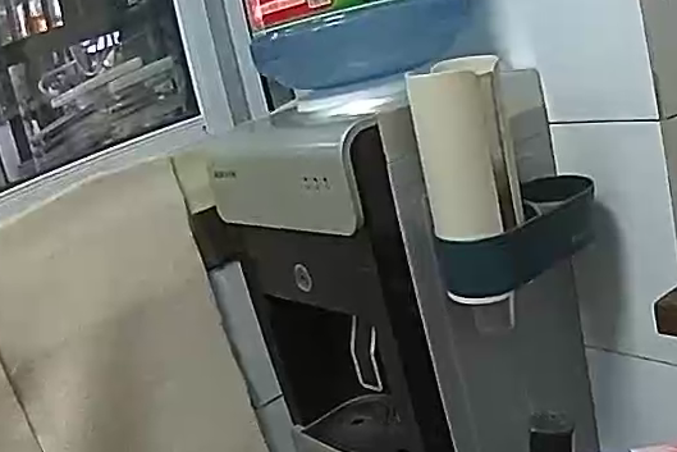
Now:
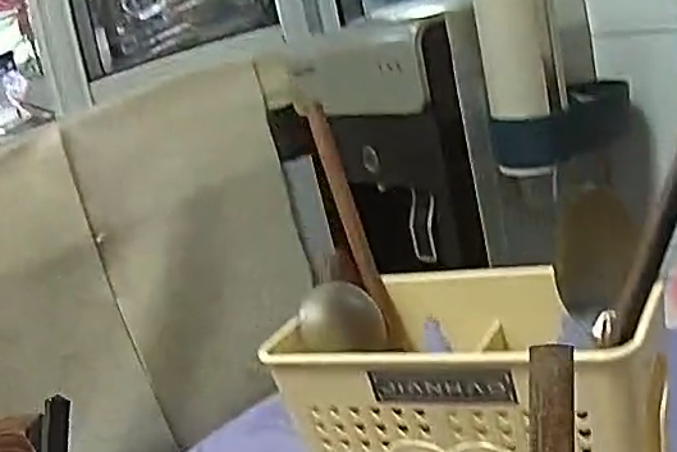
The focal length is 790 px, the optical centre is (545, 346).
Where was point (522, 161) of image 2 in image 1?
[474, 288]
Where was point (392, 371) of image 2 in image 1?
out of view
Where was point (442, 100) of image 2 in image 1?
[377, 219]
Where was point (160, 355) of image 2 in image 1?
out of view
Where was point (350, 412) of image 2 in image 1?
out of view
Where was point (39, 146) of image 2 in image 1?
out of view
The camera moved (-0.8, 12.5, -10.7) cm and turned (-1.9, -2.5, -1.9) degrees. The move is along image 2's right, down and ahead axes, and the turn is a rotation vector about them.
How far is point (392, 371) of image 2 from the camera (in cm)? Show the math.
Match in image 1: out of view, so can't triangulate
Estimated depth: about 25.9 cm
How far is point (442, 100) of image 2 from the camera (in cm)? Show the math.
Match in image 1: (377, 219)
Lens distortion: too large to triangulate
Estimated depth: about 86.1 cm
